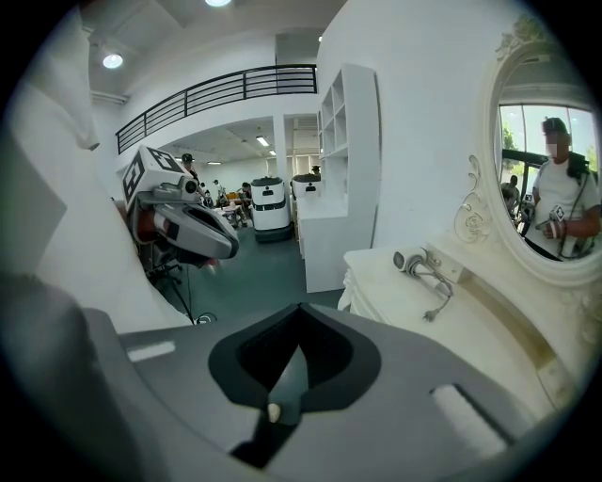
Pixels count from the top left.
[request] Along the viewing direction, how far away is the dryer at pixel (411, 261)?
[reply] Approximately 38.4 centimetres.
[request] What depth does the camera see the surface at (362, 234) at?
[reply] Approximately 112.7 centimetres.
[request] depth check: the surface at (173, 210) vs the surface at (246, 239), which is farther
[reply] The surface at (246, 239).
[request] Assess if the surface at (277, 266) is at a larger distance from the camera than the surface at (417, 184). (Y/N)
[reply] Y.
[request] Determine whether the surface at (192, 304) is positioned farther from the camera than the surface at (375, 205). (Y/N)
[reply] Y.
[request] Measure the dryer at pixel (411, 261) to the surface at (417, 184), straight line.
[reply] Approximately 49.6 centimetres.
